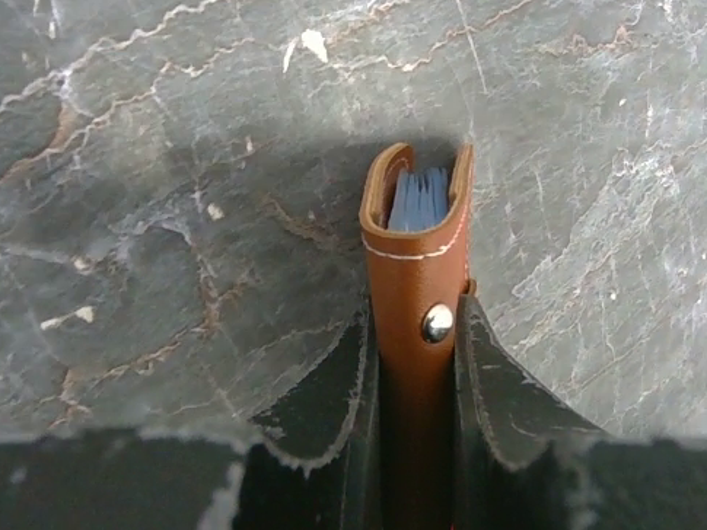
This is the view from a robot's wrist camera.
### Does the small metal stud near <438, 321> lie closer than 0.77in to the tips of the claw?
nope

